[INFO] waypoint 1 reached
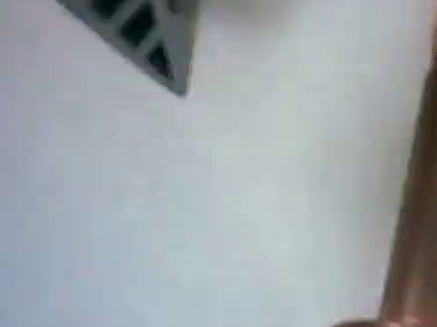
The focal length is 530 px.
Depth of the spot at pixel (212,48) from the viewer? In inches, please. 2.2
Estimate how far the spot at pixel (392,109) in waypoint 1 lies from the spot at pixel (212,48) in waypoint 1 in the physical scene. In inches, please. 0.8
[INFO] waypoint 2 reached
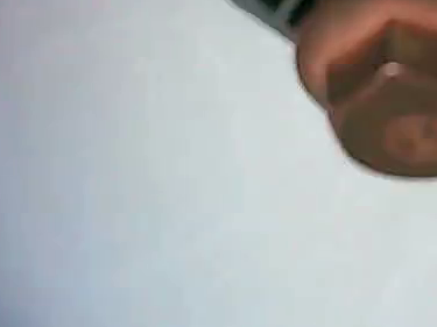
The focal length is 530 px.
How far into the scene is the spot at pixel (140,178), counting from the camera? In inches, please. 5.8
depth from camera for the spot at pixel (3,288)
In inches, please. 5.9
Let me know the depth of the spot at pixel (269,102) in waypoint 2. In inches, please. 5.8
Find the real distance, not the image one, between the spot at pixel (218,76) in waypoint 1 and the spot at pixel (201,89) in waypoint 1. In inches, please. 0.1
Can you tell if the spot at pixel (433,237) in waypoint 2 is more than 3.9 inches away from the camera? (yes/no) yes
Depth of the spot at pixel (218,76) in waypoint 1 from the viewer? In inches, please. 2.2
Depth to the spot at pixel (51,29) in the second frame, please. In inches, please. 6.0
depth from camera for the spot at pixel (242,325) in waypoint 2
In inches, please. 5.8
